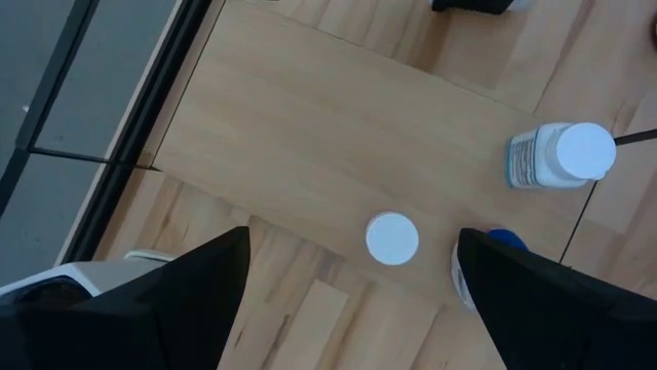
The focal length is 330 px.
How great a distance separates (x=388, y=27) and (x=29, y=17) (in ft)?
5.603

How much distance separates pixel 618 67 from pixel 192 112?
0.449 m

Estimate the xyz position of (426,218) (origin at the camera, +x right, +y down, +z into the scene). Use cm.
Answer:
(9.1, 2.9, 31.6)

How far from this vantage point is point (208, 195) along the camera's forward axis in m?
0.384

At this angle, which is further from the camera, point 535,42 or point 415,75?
point 535,42

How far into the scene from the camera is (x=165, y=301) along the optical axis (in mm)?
60

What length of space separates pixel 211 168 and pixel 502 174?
28.4cm

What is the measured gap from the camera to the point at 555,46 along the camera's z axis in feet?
1.158

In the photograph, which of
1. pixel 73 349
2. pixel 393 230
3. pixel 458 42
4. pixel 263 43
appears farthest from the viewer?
pixel 458 42

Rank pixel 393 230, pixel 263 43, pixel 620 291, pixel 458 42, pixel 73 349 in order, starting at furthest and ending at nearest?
pixel 458 42 > pixel 263 43 > pixel 393 230 > pixel 620 291 > pixel 73 349

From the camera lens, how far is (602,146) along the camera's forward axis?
22.6 cm

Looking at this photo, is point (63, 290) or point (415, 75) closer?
point (63, 290)

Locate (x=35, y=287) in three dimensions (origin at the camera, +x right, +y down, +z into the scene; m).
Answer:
(-0.229, 0.077, 0.255)

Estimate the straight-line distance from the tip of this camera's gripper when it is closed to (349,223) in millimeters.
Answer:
214

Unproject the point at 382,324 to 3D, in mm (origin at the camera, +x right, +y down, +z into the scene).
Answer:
(56, 149, 362)

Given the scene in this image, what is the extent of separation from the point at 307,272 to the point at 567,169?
26.1 centimetres

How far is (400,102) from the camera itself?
32.2 centimetres

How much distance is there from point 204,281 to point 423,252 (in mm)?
272

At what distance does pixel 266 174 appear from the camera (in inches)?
13.09

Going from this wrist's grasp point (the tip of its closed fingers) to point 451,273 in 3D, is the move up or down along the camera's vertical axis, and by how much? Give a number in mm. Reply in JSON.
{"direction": "down", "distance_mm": 62}

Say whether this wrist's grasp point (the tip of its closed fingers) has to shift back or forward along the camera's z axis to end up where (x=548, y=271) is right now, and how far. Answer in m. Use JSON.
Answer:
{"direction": "back", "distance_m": 0.035}

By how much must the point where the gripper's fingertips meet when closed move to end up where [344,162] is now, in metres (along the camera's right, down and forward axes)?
(0.003, -0.044, 0.216)

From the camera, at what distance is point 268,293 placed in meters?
0.375

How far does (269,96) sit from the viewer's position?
13.18 inches

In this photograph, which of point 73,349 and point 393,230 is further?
point 393,230

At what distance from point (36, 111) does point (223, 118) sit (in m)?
0.151

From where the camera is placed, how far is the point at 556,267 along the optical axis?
77mm
